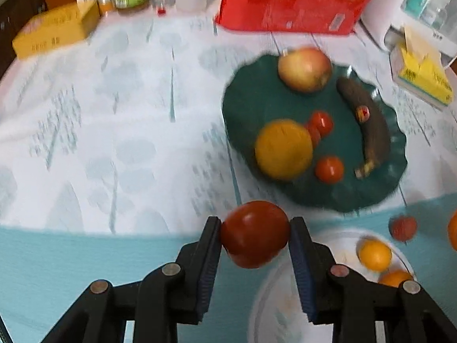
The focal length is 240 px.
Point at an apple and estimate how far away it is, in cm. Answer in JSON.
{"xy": [305, 69], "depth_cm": 27.2}
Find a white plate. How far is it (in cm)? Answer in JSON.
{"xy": [285, 330], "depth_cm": 18.3}
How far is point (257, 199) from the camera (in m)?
0.24
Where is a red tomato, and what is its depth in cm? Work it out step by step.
Position in the image: (255, 238)
Opposite edges: (226, 251), (286, 214)
Size in the image = √((286 − 226)² + (251 − 214)²) = 70 px
True size ≈ 3.3 cm
Distance = focal length × true size / size in the image = 240 × 3.3 / 70 = 11.3 cm
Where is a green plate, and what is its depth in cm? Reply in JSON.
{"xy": [253, 101], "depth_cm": 29.1}
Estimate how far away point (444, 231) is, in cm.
25.5
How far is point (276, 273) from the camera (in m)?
0.21
